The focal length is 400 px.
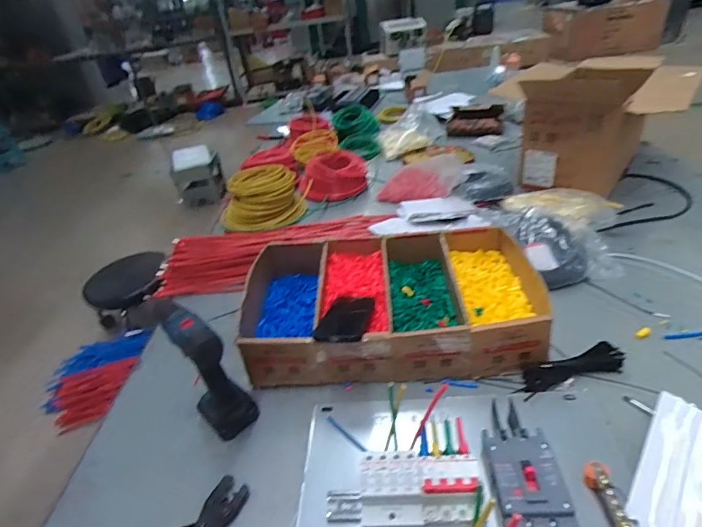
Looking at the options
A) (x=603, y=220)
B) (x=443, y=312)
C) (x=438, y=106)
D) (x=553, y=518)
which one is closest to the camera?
(x=553, y=518)

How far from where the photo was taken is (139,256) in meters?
1.551

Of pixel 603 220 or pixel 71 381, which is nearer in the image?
pixel 603 220

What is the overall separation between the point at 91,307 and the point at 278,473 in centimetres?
126.9

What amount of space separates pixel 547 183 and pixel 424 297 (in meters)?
0.642

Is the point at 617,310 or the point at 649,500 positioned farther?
the point at 617,310

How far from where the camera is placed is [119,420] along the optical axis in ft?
2.128

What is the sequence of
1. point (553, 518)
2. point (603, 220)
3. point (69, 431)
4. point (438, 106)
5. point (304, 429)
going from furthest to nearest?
1. point (438, 106)
2. point (69, 431)
3. point (603, 220)
4. point (304, 429)
5. point (553, 518)

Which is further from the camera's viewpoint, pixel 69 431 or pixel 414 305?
pixel 69 431

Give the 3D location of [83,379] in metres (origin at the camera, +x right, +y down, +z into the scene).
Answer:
(-0.783, 0.338, 1.169)

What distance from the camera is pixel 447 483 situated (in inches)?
18.09

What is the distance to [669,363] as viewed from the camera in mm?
660

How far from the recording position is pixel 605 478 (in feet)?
1.558

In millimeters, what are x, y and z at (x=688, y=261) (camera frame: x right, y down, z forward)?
(733, -3, 869)

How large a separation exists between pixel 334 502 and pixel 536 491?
0.818 feet

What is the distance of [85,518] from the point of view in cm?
54.1

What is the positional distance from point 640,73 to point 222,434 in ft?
4.932

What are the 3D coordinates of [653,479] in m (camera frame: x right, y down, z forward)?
(0.358, 0.256, 0.473)

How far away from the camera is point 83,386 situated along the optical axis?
1.163 m

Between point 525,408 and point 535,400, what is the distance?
2.9cm

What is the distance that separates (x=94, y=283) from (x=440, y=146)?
4.590ft

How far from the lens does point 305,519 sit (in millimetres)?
512

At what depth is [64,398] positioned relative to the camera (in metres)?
1.152
